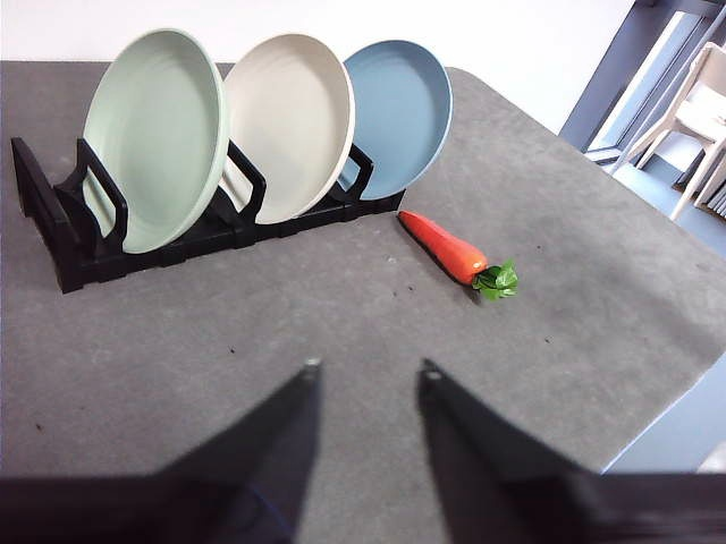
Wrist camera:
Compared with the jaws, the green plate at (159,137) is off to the left.
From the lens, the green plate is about 19 inches away.
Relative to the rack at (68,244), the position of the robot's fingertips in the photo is lower.
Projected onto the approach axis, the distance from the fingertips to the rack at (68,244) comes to 11 inches.
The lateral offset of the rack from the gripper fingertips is 9 inches left.
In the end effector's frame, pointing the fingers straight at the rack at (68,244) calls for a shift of 9 inches left and 2 inches down.
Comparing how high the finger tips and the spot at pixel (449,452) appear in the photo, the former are higher.
